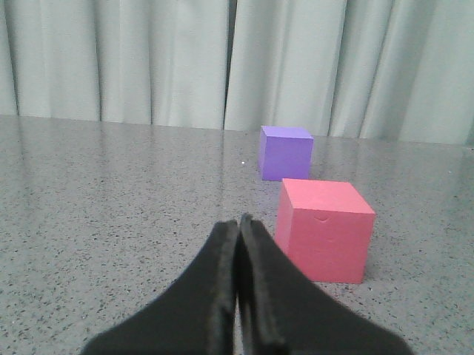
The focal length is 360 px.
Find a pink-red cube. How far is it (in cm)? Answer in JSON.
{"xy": [324, 220], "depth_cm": 26.0}
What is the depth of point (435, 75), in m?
0.713
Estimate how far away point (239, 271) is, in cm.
10.4
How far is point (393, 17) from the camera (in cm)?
66.9
